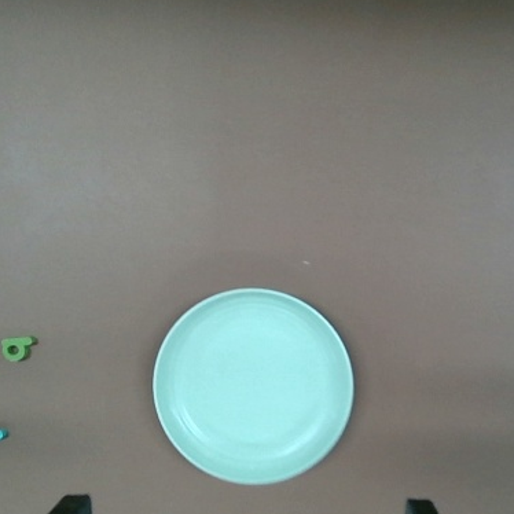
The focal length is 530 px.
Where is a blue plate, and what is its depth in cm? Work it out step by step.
Pixel: (252, 375)
Edge pixels: (154, 386), (352, 386)
Apparent size = 352 − 154 = 198 px
Physical size ≈ 19.7 cm
Distance from the camera = focal length × physical size / apparent size = 530 × 19.7 / 198 = 52.7 cm
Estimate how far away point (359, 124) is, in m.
0.523
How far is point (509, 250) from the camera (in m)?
0.534
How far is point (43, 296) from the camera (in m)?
0.547
